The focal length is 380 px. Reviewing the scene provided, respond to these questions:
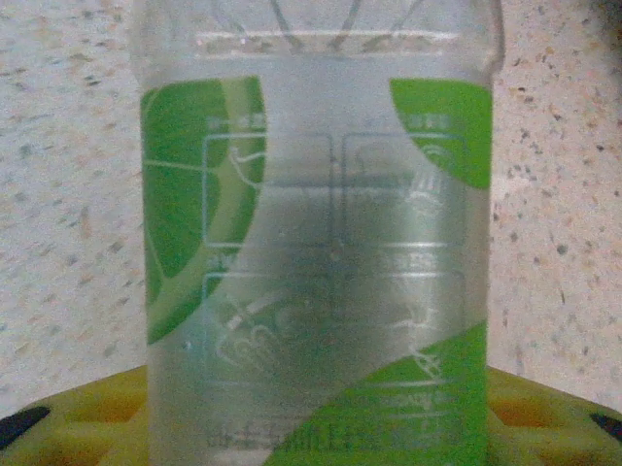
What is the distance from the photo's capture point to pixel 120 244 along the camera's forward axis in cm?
11.2

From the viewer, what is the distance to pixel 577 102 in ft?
0.38

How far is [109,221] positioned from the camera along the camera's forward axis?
4.42 inches

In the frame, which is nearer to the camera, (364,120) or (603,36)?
(364,120)

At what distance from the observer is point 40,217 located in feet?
0.37

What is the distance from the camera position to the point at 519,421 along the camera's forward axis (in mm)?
69

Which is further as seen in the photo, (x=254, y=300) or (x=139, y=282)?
(x=139, y=282)

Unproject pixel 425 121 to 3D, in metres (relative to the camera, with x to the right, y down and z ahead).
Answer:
(0.015, -0.015, 0.050)

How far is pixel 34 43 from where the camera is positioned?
0.11 m

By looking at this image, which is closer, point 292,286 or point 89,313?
point 292,286

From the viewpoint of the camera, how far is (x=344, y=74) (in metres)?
0.05

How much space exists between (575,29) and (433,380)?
0.12 metres

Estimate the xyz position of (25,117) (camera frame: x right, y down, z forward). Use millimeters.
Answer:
(-86, -35, 113)

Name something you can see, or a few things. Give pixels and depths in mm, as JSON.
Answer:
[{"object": "green-labelled bottle", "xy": [316, 252], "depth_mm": 49}, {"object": "table", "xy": [564, 194], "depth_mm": 115}]

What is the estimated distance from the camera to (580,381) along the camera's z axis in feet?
0.37

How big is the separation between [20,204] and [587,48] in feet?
0.59

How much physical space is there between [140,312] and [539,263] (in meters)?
0.12

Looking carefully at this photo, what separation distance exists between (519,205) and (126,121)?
12.1cm
